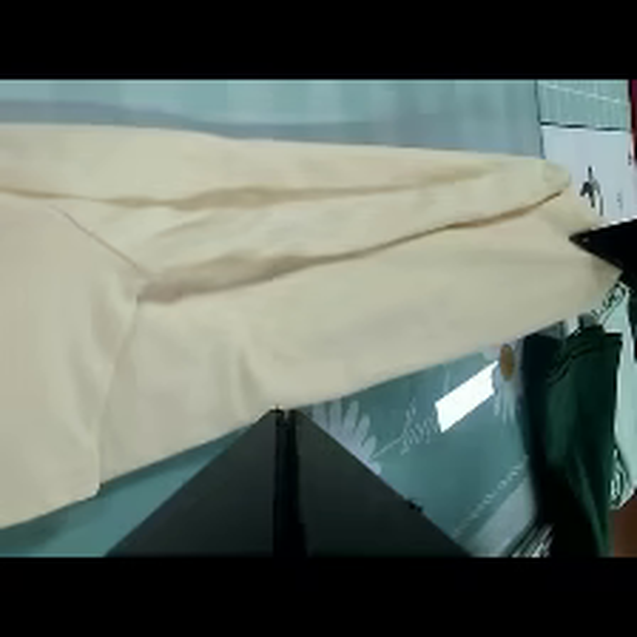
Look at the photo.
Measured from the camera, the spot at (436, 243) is 57.9 cm away.
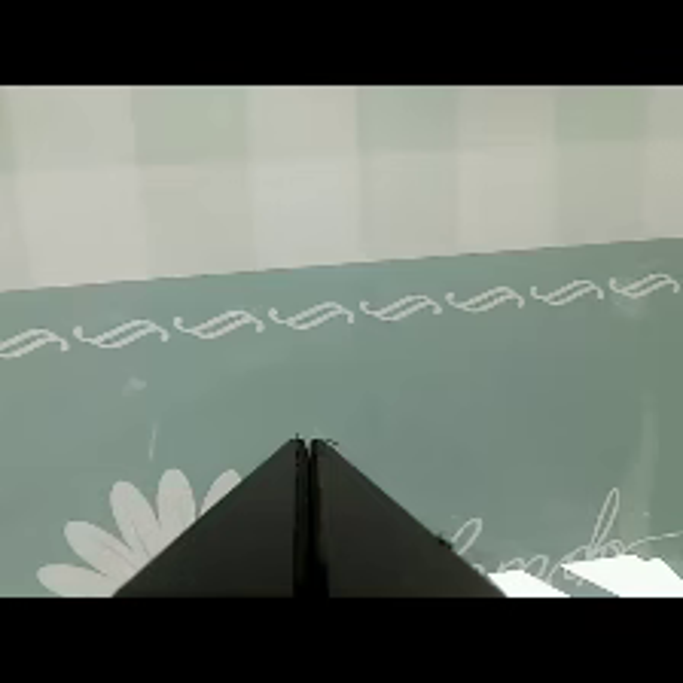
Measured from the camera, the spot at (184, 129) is 24.9 cm away.
